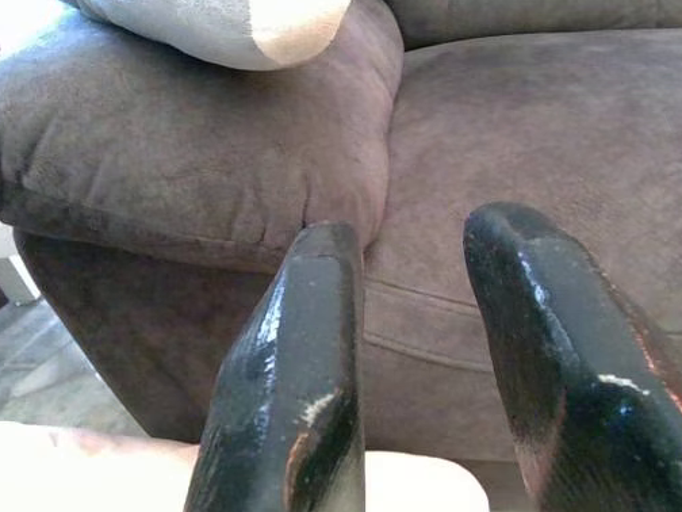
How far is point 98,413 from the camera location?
834mm

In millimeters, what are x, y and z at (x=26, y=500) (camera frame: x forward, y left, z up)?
(380, 215, -167)

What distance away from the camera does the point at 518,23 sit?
70.1cm

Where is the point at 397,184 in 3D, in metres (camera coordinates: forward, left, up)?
(0.421, -0.044, 0.056)

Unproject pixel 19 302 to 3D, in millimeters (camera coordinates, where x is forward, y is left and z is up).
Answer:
(1044, 605, -87)

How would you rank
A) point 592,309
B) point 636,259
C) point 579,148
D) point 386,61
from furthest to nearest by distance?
point 386,61 > point 579,148 > point 636,259 > point 592,309

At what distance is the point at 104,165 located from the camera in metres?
0.294

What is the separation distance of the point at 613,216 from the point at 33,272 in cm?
42.2

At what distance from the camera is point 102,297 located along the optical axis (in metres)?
0.409

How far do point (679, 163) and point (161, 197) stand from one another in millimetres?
363

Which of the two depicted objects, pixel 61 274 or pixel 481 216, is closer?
pixel 481 216

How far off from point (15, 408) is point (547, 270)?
97.7cm

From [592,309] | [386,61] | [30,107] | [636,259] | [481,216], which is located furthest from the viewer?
[386,61]

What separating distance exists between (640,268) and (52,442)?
0.443 m

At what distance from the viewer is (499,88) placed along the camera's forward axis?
0.508 m

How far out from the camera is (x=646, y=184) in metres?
0.383

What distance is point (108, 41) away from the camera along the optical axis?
31.7 centimetres

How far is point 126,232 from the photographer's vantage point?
31.0 centimetres

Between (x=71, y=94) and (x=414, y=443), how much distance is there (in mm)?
339

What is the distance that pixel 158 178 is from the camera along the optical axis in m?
0.293

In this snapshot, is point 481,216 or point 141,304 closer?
point 481,216

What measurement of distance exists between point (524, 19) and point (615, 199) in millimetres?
420
